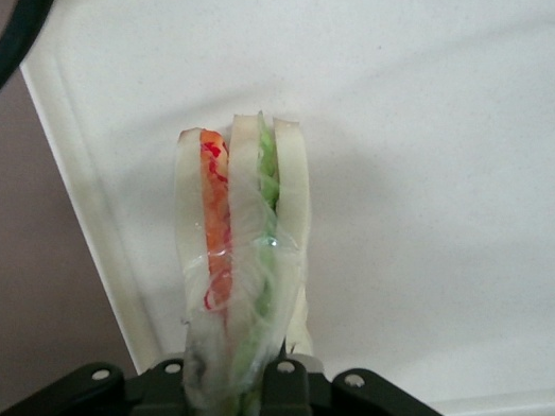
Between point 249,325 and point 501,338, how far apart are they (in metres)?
0.15

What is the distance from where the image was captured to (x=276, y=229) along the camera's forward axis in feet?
0.48

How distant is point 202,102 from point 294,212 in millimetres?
76

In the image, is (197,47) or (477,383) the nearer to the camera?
(197,47)

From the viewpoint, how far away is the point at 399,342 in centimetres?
21.7

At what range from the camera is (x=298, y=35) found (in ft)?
0.59

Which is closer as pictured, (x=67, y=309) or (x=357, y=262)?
(x=357, y=262)

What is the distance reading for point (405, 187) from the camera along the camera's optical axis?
0.634 ft

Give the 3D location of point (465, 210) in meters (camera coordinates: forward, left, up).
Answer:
(0.194, -0.089, -0.001)

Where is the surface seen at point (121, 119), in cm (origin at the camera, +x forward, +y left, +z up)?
(19.8, 7.5, 4.3)

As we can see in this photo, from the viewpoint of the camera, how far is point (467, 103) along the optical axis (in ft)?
0.59

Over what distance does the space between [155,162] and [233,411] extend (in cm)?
12.9

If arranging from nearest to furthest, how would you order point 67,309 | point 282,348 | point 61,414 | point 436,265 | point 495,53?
1. point 61,414
2. point 282,348
3. point 495,53
4. point 436,265
5. point 67,309

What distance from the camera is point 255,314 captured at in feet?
0.42

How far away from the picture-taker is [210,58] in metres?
0.19

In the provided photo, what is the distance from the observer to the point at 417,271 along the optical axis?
0.20m

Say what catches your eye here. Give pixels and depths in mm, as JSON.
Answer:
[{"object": "sandwich", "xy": [241, 262], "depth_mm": 137}]

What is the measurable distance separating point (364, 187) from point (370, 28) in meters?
0.07
